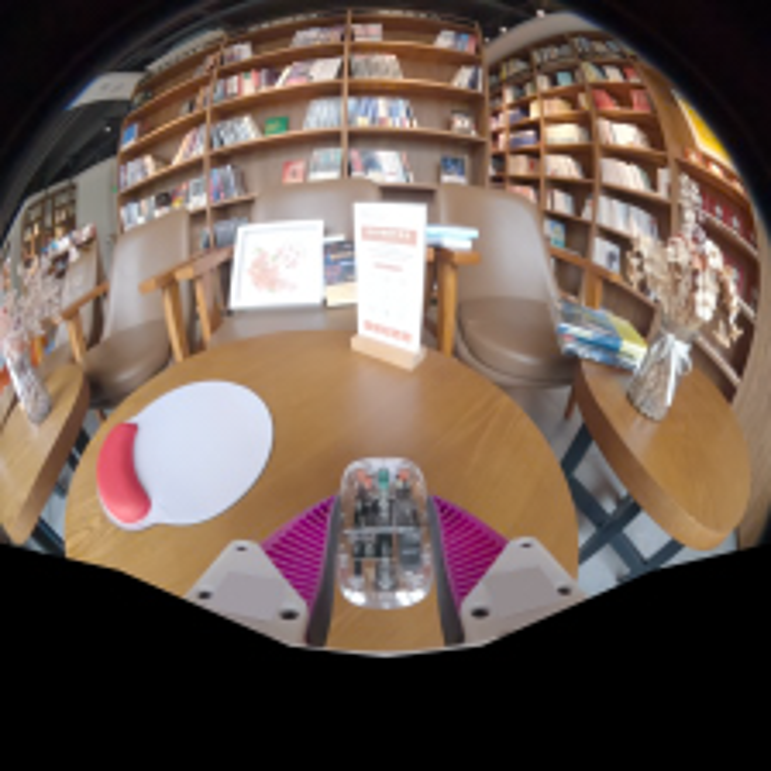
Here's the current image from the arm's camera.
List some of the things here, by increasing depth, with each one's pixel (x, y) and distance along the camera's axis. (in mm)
- white sign stand: [390, 239]; 349 mm
- book: [607, 328]; 476 mm
- framed picture: [280, 263]; 866 mm
- book: [339, 256]; 873 mm
- brown leather chair: [335, 201]; 882 mm
- brown leather chair: [507, 304]; 945 mm
- book: [325, 163]; 1423 mm
- book: [452, 166]; 1560 mm
- book: [294, 170]; 1589 mm
- book: [604, 252]; 1711 mm
- book: [555, 232]; 2325 mm

